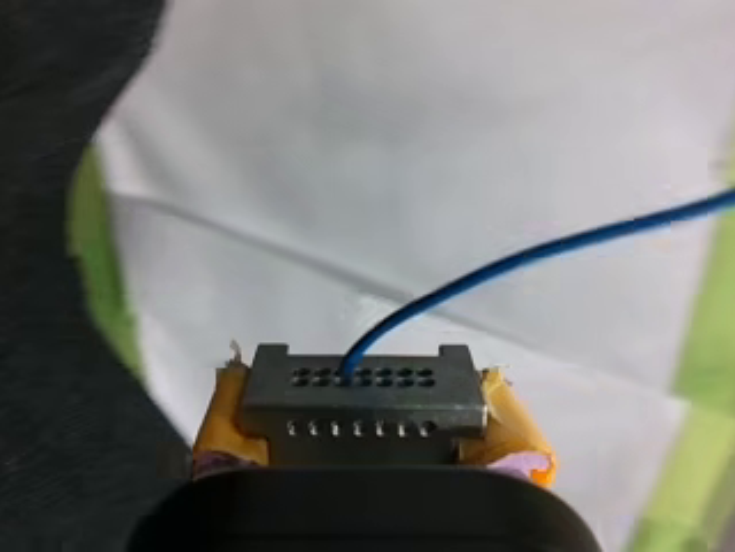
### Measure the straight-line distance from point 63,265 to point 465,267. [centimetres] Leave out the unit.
31.6

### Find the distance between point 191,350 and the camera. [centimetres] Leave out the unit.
52.5

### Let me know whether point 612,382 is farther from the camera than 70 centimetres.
no

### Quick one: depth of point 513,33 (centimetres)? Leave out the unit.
31.6

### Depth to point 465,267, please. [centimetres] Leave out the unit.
38.5

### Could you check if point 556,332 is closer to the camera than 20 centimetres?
no

